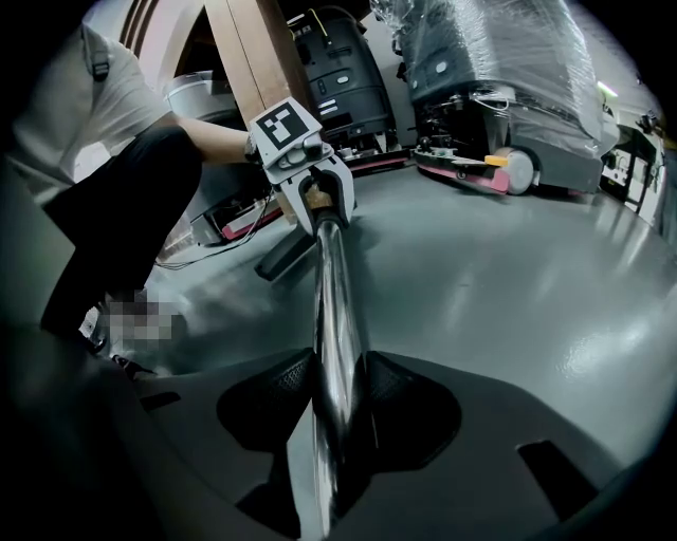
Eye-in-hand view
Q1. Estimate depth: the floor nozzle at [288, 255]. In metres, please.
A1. Estimated at 0.233 metres.

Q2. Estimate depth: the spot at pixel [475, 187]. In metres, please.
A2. Estimated at 0.388 metres.

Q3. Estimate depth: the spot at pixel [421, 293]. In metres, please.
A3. Estimated at 0.181 metres.

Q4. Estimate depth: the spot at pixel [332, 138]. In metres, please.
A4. Estimated at 0.743 metres.

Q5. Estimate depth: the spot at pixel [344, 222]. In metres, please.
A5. Estimated at 0.231 metres.

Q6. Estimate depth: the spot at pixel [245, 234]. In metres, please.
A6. Estimated at 0.573 metres.

